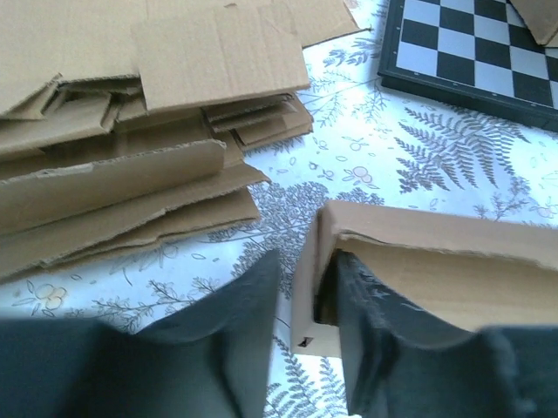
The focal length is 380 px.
<question>Of the two, the spot at 110,79 and the spot at 534,320, which is closest to the camera?</question>
<answer>Should be the spot at 534,320.</answer>
<question>From this vantage point, how far off is the spot at 268,114?</question>
<answer>Close to 24.0 centimeters.</answer>
<question>Let me know the depth of the spot at 199,362.</question>
<answer>Somewhere near 4.6 centimeters.</answer>
<question>dist the spot at 84,239 to the spot at 110,79?</question>
<answer>Roughly 9.1 centimeters.</answer>
<question>Which of the spot at 81,272 or the spot at 258,286 is the shorter distance from the camera?</question>
<answer>That would be the spot at 258,286.</answer>
<question>In this picture, how far from the camera is the spot at 84,239?</question>
<answer>It's 18.9 centimeters away.</answer>
